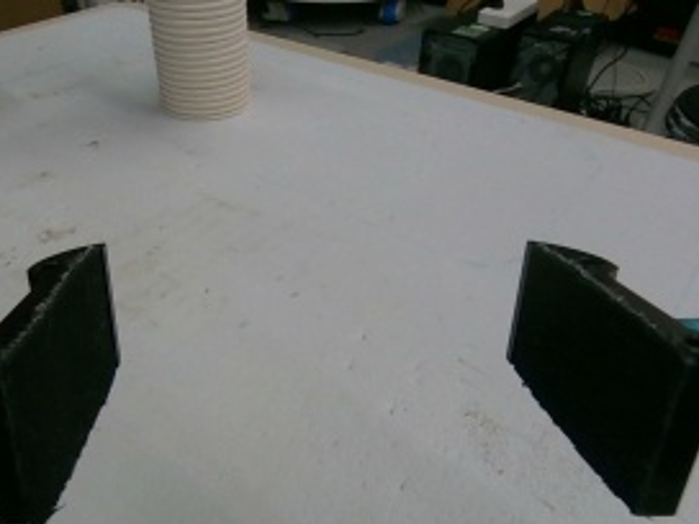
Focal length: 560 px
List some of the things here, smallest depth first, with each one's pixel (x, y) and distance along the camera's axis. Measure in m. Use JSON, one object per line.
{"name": "stacked white paper cups", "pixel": [201, 60], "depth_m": 0.404}
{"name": "black electronic device", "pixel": [556, 55], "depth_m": 1.511}
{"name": "black electronic device", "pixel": [463, 50], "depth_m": 1.520}

